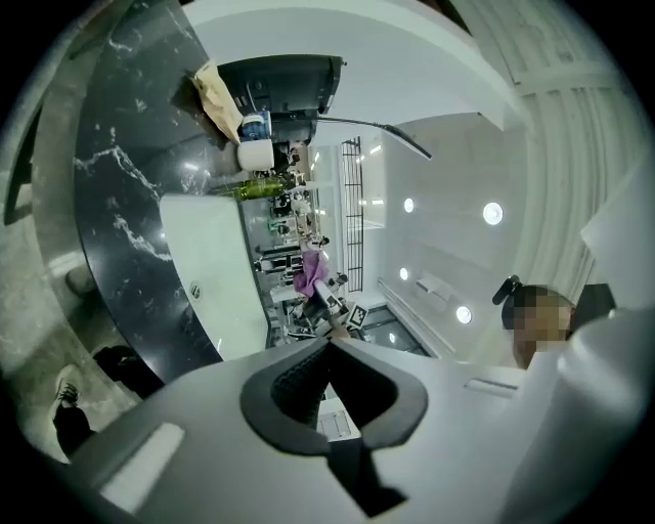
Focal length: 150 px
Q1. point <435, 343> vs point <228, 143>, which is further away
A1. Point <435, 343> is more distant.

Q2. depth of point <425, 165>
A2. I'd say 409cm.

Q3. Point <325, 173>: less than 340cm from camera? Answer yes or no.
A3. No.

